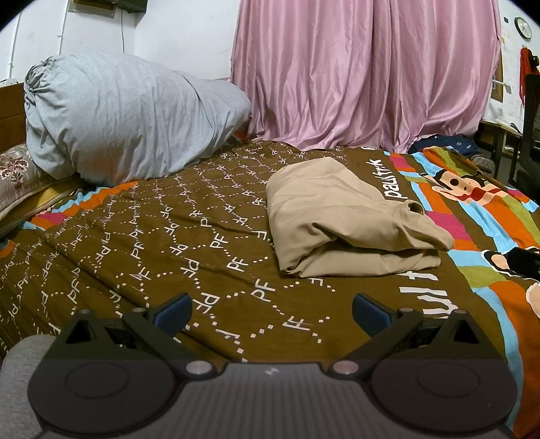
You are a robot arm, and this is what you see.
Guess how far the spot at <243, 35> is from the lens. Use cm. About 113.6 cm.
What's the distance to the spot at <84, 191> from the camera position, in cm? I'd estimate 63.5 cm.
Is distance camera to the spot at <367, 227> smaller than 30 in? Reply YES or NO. YES.
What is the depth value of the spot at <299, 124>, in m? The spot at <299, 124> sits about 1.179 m away.
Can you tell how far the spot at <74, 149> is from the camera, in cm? Close to 51.3 cm.
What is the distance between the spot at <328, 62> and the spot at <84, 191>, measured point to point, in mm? Just about 1223 mm.
